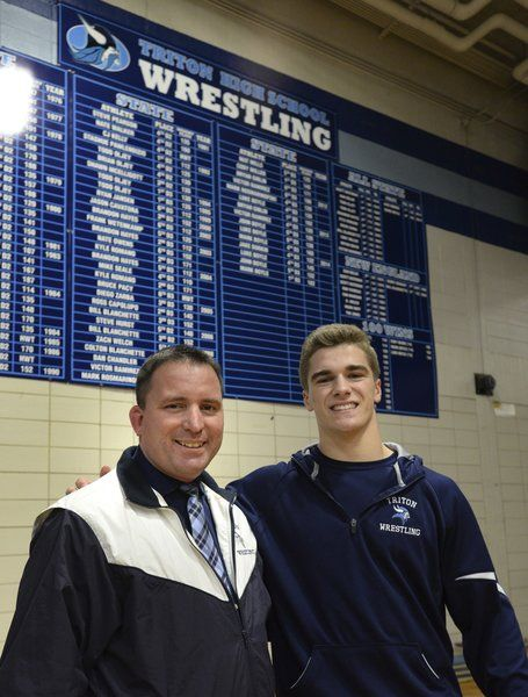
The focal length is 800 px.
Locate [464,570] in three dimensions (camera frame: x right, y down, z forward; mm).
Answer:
(550, 609, 2197)

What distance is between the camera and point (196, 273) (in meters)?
4.66

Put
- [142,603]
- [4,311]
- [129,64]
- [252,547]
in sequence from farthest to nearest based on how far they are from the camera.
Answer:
[129,64], [4,311], [252,547], [142,603]

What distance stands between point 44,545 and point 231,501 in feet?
1.95

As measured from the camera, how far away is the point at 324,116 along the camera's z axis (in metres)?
5.62

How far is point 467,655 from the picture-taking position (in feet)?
7.36

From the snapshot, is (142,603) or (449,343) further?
(449,343)

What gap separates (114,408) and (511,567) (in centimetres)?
343

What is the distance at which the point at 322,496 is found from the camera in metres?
2.29

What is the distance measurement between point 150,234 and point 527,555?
150 inches

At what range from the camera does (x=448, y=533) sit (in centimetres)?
225

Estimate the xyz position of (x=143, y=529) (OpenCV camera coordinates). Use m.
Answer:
(-0.27, 0.41, 1.81)

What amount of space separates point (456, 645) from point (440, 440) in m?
1.39

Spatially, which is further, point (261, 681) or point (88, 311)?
point (88, 311)

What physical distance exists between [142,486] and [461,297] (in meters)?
4.81

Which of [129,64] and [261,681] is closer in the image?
[261,681]

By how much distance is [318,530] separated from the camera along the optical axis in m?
2.21

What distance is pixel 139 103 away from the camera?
4.58 meters

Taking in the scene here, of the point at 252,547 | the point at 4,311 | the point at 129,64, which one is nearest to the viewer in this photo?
the point at 252,547

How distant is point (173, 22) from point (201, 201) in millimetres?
1121

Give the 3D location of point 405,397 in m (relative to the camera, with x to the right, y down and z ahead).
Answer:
(1.00, 0.35, 5.66)

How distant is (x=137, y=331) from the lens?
4.26m

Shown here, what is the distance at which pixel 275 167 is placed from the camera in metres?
5.24
